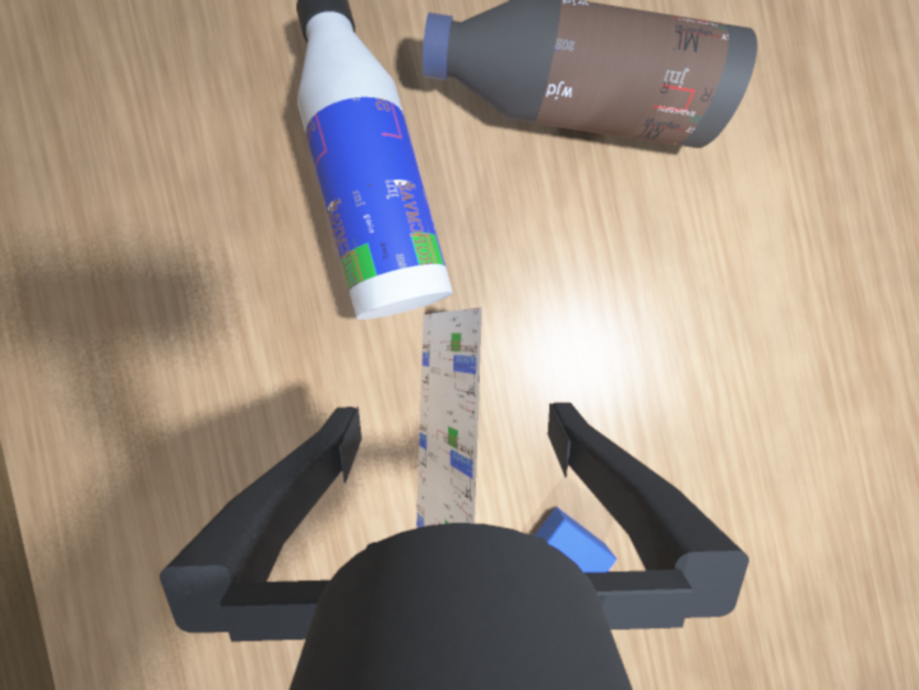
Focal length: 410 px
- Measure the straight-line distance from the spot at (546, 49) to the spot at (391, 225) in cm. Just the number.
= 11.8
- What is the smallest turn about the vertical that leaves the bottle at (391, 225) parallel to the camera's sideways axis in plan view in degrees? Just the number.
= 75
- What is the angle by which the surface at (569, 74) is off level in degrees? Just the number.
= 41
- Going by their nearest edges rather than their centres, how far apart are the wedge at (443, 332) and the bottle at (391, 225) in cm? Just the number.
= 0.5
